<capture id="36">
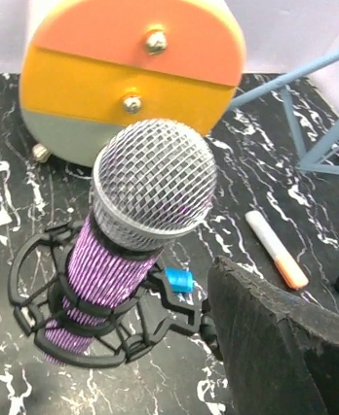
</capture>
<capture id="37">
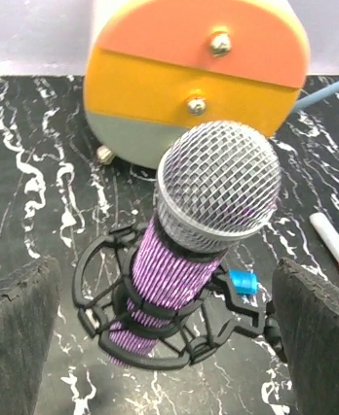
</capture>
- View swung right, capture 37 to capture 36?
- yes
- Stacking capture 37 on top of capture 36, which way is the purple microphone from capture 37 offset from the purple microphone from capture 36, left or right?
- right
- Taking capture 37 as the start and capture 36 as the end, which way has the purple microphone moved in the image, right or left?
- left
